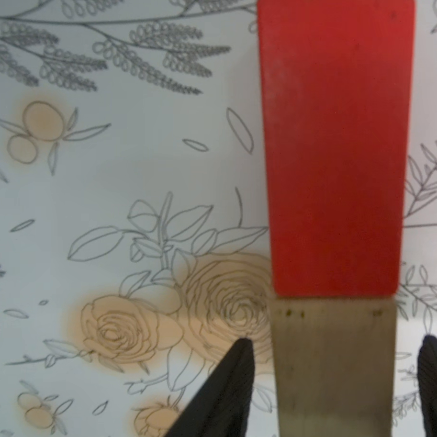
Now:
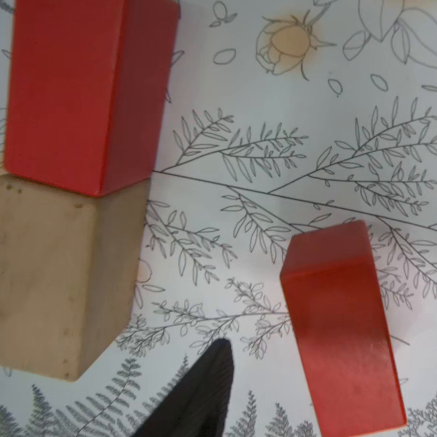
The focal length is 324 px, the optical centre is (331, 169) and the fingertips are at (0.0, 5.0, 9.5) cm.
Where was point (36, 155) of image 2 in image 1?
[315, 267]
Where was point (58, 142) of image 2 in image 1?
[341, 241]
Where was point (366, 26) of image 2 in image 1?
out of view
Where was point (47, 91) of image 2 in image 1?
[319, 181]
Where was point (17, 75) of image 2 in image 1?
[276, 174]
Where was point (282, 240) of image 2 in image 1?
out of view
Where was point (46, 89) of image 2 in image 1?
[318, 180]
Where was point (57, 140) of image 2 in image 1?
[340, 239]
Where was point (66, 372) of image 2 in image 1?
out of view
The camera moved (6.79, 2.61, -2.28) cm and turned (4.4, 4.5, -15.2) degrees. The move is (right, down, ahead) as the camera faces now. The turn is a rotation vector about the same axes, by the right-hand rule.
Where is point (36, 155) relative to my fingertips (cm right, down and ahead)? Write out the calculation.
Same point in image 1: (315, 267)
Lens distortion: small
With the camera's turn undone = (315, 267) rotated by (-4.4, -4.5, 15.2) degrees = (259, 284)
Parallax in x = 259 - 36 = 223 px
Pixels from centre = 259 - 331 = -72 px
Depth = (focal length * move right - pixels from centre * move ahead) / parallax = (324 * 6.79 - (-72) * (-2.28)) / 223 = (2199.96 - 164.16) / 223 = 2035.8 / 223 = 9.1 cm
Right of the camera = (x - centre x) * depth / focal length = (36 - 331) * 9.1 / 324 = -8.3 cm
Down from the camera = (y - centre y) * depth / focal length = (155 - 169) * 9.1 / 324 = -0.4 cm
Offset = (right, down, depth) - fingertips = (-8.3, -0.4, 9.1) - (0.0, 5.0, 9.5) = (-8.3, -5.4, -0.4) cm
If I closed now, would that point be between the fingertips? no
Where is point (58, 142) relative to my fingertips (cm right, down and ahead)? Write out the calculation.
Same point in image 1: (341, 241)
Lens distortion: small
With the camera's turn undone = (341, 241) rotated by (-4.4, -4.5, 15.2) degrees = (293, 264)
Parallax in x = 293 - 58 = 235 px
Pixels from centre = 293 - 331 = -38 px
Depth = (focal length * move right - pixels from centre * move ahead) / parallax = (324 * 6.79 - (-38) * (-2.28)) / 235 = (2199.96 - 86.64) / 235 = 2113.32 / 235 = 9.0 cm
Right of the camera = (x - centre x) * depth / focal length = (58 - 331) * 9.0 / 324 = -7.6 cm
Down from the camera = (y - centre y) * depth / focal length = (142 - 169) * 9.0 / 324 = -0.8 cm
Offset = (right, down, depth) - fingertips = (-7.6, -0.8, 9.0) - (0.0, 5.0, 9.5) = (-7.6, -5.8, -0.5) cm
If I closed now, would that point be between the fingertips? no
